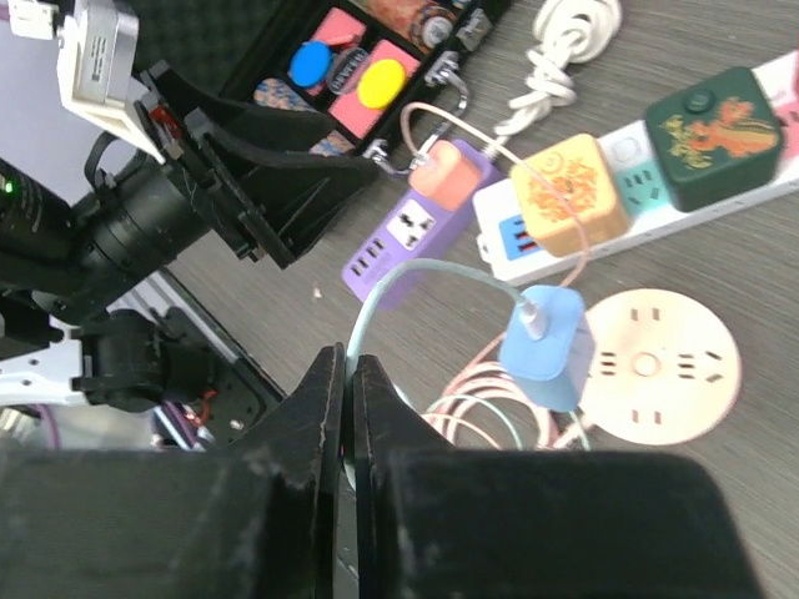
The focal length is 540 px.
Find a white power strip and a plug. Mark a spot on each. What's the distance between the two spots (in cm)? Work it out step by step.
White power strip: at (521, 262), depth ≈ 40.2 cm
Plug: at (447, 177), depth ≈ 40.4 cm
Difference in the image plane ≈ 8.4 cm
Depth difference = 40.4 − 40.2 = 0.2 cm
Straight-line distance = √(difference in the image plane² + depth difference²) = √(8.4² + 0.2²) = 8.4 cm
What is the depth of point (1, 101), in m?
0.618
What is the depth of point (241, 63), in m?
0.611
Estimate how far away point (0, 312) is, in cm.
29.8
